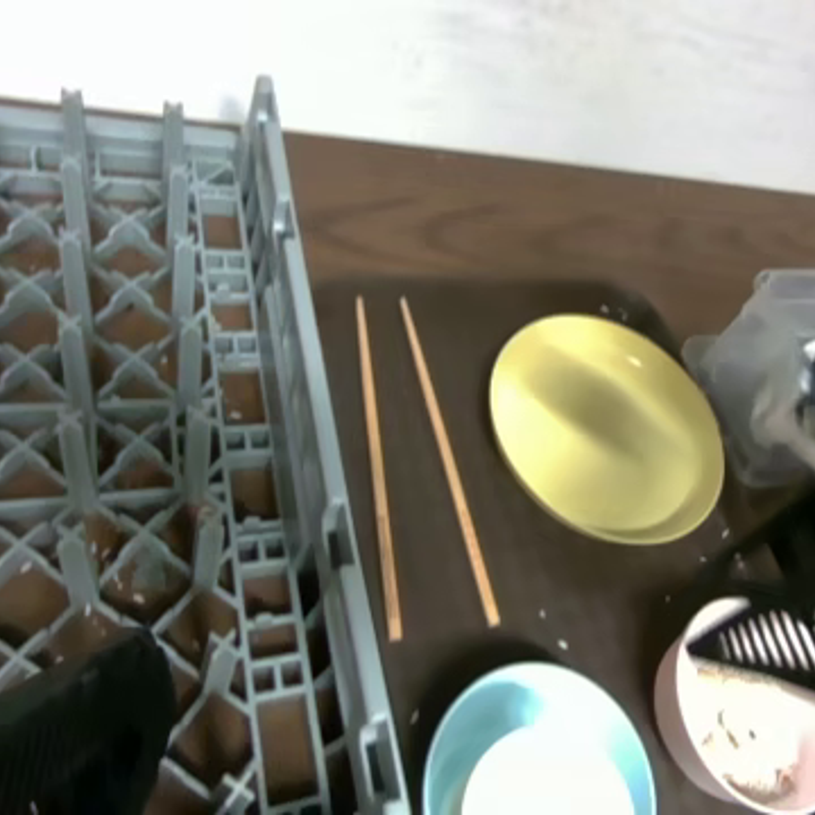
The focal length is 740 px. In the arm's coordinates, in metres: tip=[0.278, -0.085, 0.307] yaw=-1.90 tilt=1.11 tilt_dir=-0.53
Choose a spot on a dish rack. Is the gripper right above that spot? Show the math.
Dish rack: pixel (57, 465)
Spot straight below the gripper: below the image
Error right in the image ≈ -0.129 m
Error up in the image ≈ 0.165 m
Image right, in the arm's axes = (cos(yaw), sin(yaw)) = (cos(-1.90), sin(-1.90)) = (-0.323, -0.946)
Image up, in the arm's axes = (-sin(yaw), cos(yaw)) = (0.946, -0.323)
Move = error right · image right + error up · image up = -0.129 · (-0.323, -0.946) + 0.165 · (0.946, -0.323) = (0.198, 0.069) m
Target = tip + move = (0.278, -0.085) + (0.198, 0.069) = (0.476, -0.016) m
Length of the move = √(0.198² + 0.069²) = 0.210 m
Lined up (within 0.02 m)? 0.210 ≥ 0.02, so no
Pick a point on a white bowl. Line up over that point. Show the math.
White bowl: pixel (682, 745)
Spot straight below the gripper: below the image
Error right in the image ≈ 0.222 m
Error up in the image ≈ 0.056 m
Image right, in the arm's axes = (cos(yaw), sin(yaw)) = (cos(-1.90), sin(-1.90)) = (-0.323, -0.946)
Image up, in the arm's axes = (-sin(yaw), cos(yaw)) = (0.946, -0.323)
Move = error right · image right + error up · image up = 0.222 · (-0.323, -0.946) + 0.056 · (0.946, -0.323) = (-0.019, -0.228) m
Target = tip + move = (0.278, -0.085) + (-0.019, -0.228) = (0.259, -0.313) m
Length of the move = √((-0.019)² + (-0.228)²) = 0.229 m
Lined up to begin with (within 0.02 m)? 0.229 ≥ 0.02, so no
